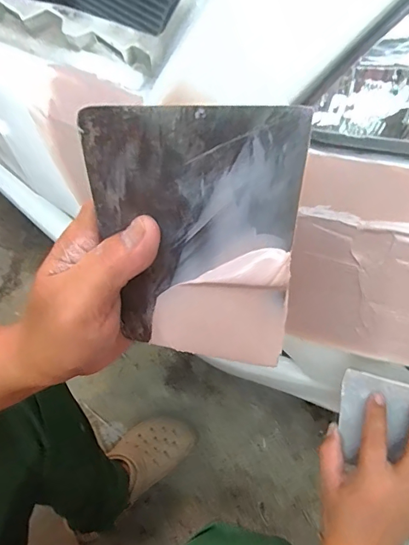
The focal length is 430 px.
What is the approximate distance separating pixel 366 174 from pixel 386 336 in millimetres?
151

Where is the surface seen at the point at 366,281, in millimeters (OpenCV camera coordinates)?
(125, 10, 327)

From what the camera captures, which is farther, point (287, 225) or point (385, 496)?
point (385, 496)

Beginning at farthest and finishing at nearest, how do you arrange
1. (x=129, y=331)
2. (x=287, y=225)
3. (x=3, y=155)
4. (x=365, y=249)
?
(x=3, y=155)
(x=365, y=249)
(x=129, y=331)
(x=287, y=225)

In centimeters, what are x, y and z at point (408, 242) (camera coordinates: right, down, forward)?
(13.7, -1.6, 28.8)

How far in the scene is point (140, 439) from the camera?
793 millimetres

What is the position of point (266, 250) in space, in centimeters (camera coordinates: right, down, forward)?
(3.2, -0.8, 21.9)

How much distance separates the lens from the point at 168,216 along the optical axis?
218mm

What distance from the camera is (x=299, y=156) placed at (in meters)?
0.191

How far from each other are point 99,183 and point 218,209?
56mm

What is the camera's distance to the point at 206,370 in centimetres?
92.4

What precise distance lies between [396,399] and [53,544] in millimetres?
704

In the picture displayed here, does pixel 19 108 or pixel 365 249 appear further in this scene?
pixel 19 108

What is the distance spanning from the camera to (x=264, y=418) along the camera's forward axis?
838mm

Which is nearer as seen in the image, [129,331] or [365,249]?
[129,331]

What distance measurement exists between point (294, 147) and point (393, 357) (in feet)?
0.906

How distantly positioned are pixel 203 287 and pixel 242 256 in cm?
2.8

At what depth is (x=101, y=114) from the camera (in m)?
0.200

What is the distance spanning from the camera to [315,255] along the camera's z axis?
330 millimetres

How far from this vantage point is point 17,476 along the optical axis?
409 mm

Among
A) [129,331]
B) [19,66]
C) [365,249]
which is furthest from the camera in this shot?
[19,66]

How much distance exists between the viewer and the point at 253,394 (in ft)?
2.886

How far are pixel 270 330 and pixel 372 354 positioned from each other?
7.88 inches
